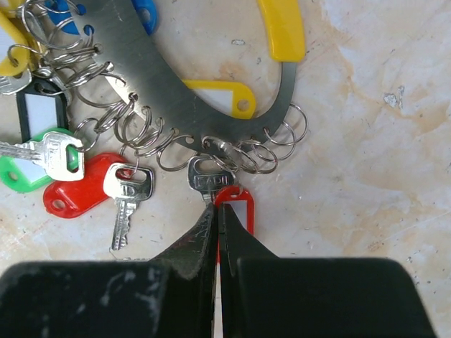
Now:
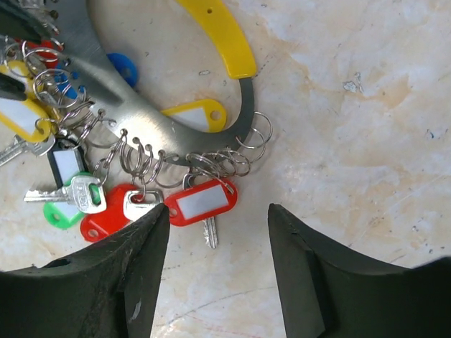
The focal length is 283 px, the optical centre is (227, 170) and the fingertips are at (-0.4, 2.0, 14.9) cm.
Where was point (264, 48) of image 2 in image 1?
[313, 32]
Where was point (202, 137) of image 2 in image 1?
[226, 122]
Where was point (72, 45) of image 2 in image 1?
out of view
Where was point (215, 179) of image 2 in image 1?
[227, 171]
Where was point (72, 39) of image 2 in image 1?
out of view
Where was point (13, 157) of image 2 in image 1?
out of view
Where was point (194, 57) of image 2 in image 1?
[231, 20]
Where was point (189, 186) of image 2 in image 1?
[195, 172]
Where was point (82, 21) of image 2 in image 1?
out of view
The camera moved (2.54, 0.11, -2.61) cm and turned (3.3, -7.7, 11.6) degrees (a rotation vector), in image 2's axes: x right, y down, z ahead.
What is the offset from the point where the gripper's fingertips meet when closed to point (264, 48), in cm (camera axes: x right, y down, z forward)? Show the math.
Same point in image 1: (313, 32)
Lens distortion: small
With the camera's turn undone = (313, 32) rotated by (-3.3, 7.7, -11.6) degrees = (324, 28)
Parallax in x = 324 − 264 = 60 px
Pixels from centre = 324 − 227 = 97 px
Depth = (focal length × move right − pixels from centre × move ahead) ÷ parallax = (283 × 2.54 − 97 × (-2.61)) ÷ 60 = (718.82 − (-253.17)) ÷ 60 = 971.99 ÷ 60 = 16.2 cm
Right of the camera = (x − centre x) × depth ÷ focal length = (264 − 227) × 16.2 ÷ 283 = 2.1 cm
Down from the camera = (y − centre y) × depth ÷ focal length = (48 − 170) × 16.2 ÷ 283 = -7.0 cm
Offset = (right, down, depth) − fingertips = (2.1, -7.0, 16.2) − (-0.4, 2.0, 14.9) = (2.5, -9.0, 1.3) cm
Between the fingers? no
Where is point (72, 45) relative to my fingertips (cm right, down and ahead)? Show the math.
Same point in image 1: out of view, so can't triangulate
Depth by eye ≈ 15.5 cm
Right of the camera = (x − centre x) × depth ÷ focal length = (72 − 227) × 15.5 ÷ 283 = -8.5 cm
Down from the camera = (y − centre y) × depth ÷ focal length = (45 − 170) × 15.5 ÷ 283 = -6.8 cm
Offset = (right, down, depth) − fingertips = (-8.5, -6.8, 15.5) − (-0.4, 2.0, 14.9) = (-8.1, -8.8, 0.6) cm
Between the fingers? no
